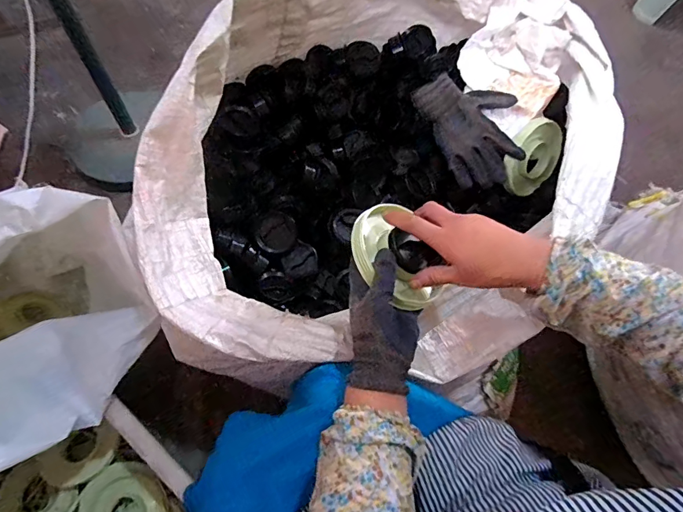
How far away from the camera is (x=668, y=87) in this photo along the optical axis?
1.918 m

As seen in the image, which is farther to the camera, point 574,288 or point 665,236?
point 665,236

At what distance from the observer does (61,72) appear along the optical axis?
4.295 feet

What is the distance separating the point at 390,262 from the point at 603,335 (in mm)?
204

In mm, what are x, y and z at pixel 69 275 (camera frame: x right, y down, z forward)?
(-631, 47, 988)

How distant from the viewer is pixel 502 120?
0.696 m

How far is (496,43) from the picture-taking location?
738mm

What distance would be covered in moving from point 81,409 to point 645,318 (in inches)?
26.55

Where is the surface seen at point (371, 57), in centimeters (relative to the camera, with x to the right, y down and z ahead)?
(5.7, -38.2, 81.9)

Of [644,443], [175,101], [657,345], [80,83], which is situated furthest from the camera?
[80,83]

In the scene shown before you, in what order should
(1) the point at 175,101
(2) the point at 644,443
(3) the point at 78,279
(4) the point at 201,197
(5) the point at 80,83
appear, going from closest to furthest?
(1) the point at 175,101
(4) the point at 201,197
(2) the point at 644,443
(3) the point at 78,279
(5) the point at 80,83

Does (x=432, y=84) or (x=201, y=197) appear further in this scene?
(x=432, y=84)

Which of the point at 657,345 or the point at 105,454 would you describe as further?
the point at 105,454

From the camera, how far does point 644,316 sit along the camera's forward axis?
1.179 ft

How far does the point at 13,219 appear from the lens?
0.504 m

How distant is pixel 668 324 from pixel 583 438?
0.680 meters

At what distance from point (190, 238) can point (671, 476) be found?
80.5cm

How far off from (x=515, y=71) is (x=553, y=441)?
0.786 m

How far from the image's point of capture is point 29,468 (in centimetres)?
73.0

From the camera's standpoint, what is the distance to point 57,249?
37.61 inches

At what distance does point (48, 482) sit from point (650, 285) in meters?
0.923

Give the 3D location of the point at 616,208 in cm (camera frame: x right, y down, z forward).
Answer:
(71.6, -12.3, 111.2)

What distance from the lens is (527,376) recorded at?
971mm
